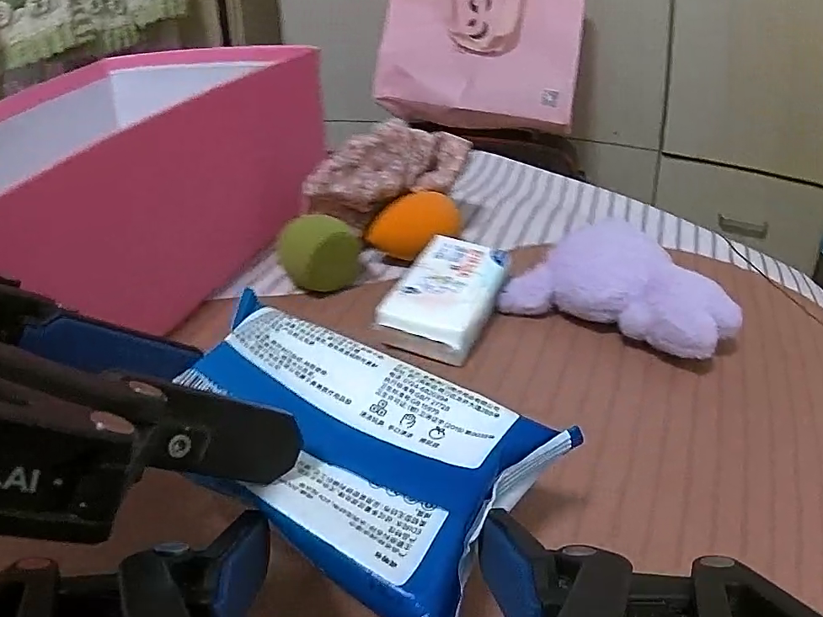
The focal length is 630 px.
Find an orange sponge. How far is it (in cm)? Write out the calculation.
Pixel: (409, 222)
Edges: (373, 246), (454, 203)
Size in pixels = √((454 - 373)² + (246 - 203)²) = 92 px
Actual size ≈ 5.2 cm
Depth = focal length · actual size / size in pixels = 630 · 5.2 / 92 = 35.6 cm
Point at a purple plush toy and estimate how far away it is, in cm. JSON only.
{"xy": [606, 272], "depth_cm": 28.3}
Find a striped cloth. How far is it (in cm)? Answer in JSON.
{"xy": [512, 204], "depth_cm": 41.7}
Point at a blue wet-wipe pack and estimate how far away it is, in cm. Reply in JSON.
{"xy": [395, 481], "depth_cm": 14.5}
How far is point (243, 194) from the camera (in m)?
0.34
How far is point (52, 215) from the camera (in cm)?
22.0
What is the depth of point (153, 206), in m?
0.27
